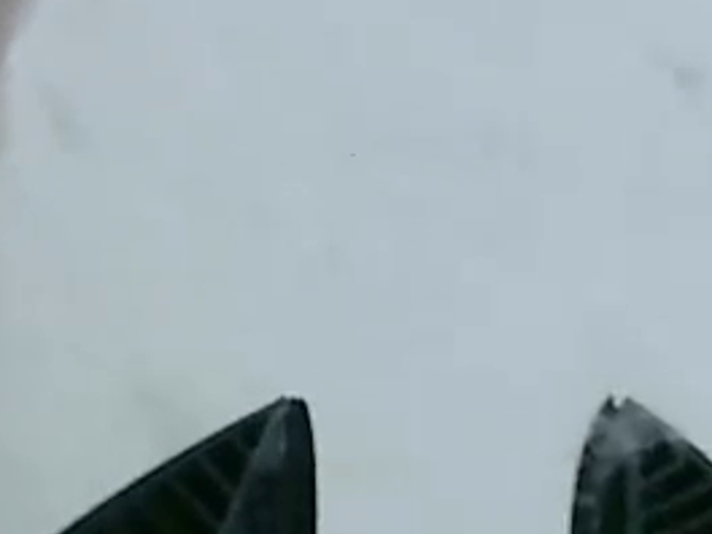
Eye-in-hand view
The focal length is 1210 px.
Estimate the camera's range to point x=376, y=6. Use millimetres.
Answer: about 270 mm
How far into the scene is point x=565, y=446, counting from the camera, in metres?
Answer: about 0.258 m
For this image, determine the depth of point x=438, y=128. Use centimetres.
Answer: about 26.7 cm
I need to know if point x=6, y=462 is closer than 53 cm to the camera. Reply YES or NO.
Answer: YES
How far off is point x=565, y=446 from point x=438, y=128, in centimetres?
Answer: about 7.4 cm
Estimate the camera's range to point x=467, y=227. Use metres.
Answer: about 0.263 m
